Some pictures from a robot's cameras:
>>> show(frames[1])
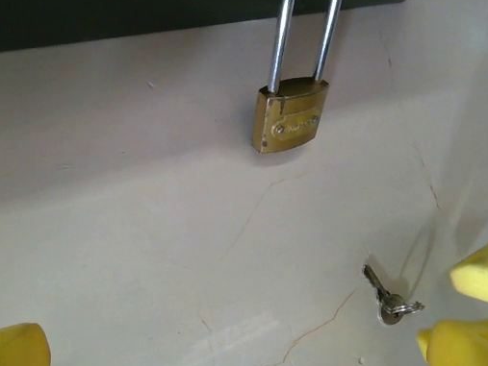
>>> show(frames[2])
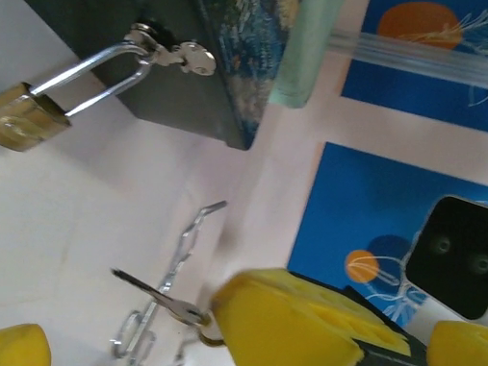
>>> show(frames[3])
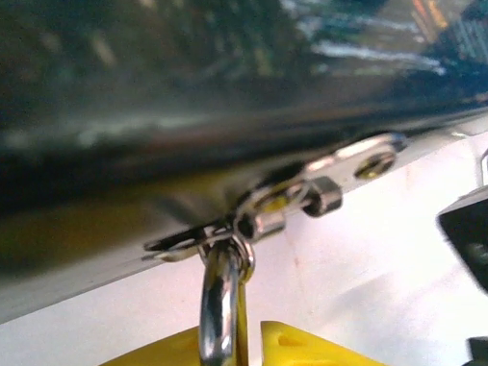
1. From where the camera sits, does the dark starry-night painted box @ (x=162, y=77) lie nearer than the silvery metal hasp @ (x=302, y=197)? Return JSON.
{"result": true}
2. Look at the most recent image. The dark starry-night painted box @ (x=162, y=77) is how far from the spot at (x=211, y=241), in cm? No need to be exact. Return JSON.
{"result_cm": 3}
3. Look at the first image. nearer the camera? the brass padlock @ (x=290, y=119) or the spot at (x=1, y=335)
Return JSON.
{"result": "spot at (x=1, y=335)"}
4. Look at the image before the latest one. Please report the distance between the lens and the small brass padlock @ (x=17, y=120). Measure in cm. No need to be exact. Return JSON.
{"result_cm": 15}
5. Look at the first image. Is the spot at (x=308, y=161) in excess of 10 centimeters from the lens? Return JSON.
{"result": true}
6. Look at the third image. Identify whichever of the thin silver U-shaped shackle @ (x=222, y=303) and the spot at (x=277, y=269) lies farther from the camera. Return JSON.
{"result": "spot at (x=277, y=269)"}
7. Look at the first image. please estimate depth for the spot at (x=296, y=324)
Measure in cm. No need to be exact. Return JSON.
{"result_cm": 16}
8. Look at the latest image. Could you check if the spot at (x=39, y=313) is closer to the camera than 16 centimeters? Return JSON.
{"result": true}
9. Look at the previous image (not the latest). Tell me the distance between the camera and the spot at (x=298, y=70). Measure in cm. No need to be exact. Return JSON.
{"result_cm": 42}
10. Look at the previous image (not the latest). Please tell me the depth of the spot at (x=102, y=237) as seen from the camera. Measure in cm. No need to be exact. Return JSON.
{"result_cm": 27}
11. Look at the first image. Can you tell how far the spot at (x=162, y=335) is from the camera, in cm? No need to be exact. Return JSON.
{"result_cm": 14}
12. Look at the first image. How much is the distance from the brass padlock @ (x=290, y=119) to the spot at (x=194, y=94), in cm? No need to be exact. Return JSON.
{"result_cm": 4}
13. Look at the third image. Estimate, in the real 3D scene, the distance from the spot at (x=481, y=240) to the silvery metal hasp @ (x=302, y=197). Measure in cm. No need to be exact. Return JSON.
{"result_cm": 12}
